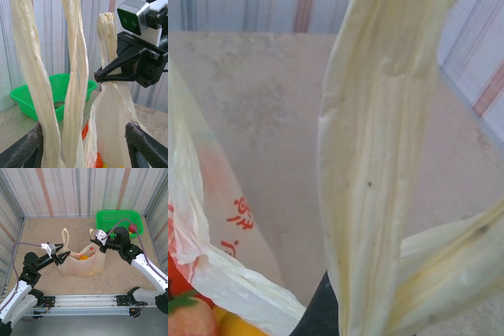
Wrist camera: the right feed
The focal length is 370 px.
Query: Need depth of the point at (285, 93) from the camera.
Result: Approx. 58.6 cm.
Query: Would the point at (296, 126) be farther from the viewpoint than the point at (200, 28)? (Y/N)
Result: N.
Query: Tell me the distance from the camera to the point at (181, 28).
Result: Approx. 69.8 cm.
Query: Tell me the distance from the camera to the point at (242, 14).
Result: Approx. 71.7 cm.
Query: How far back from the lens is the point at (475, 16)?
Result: Approx. 68.1 cm.
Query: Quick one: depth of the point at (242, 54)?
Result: Approx. 62.3 cm.
